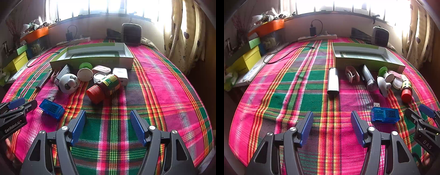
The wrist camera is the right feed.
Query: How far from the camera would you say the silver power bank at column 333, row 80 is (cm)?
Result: It's about 16 centimeters away.
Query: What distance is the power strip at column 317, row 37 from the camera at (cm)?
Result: The depth is 44 centimeters.
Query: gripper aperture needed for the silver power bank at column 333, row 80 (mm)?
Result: roughly 21 millimeters
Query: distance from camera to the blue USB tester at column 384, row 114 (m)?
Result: It's roughly 0.11 meters from the lens.
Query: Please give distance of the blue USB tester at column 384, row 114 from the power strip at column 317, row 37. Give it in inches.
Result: I get 21 inches.
